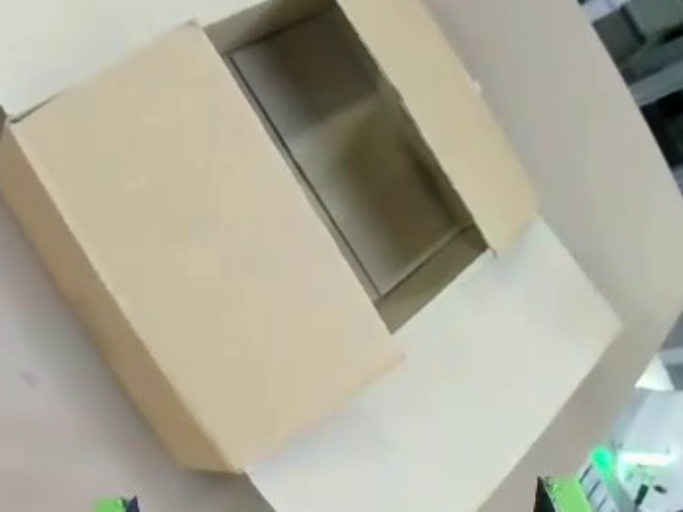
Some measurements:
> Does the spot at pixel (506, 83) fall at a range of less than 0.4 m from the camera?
No
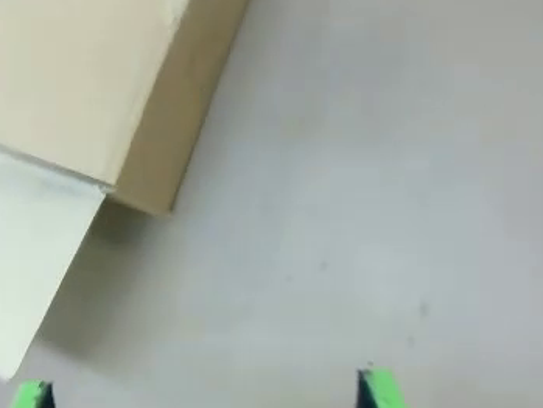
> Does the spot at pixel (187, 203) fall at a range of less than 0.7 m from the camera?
Yes
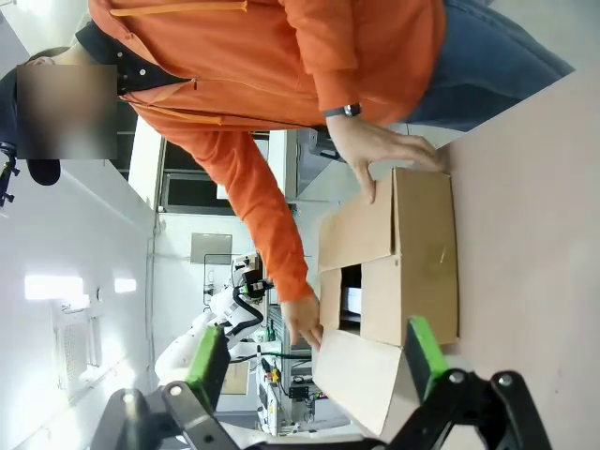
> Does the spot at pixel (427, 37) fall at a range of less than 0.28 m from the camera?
No
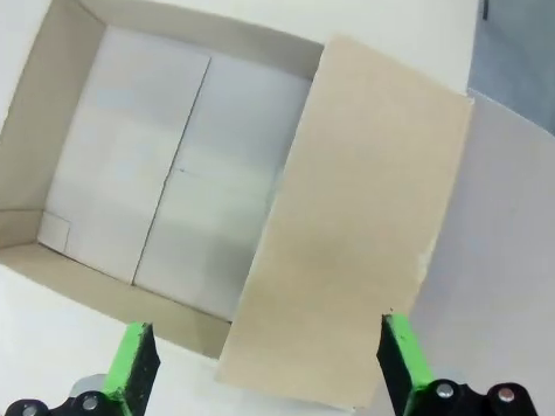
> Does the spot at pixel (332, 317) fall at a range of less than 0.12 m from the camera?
No
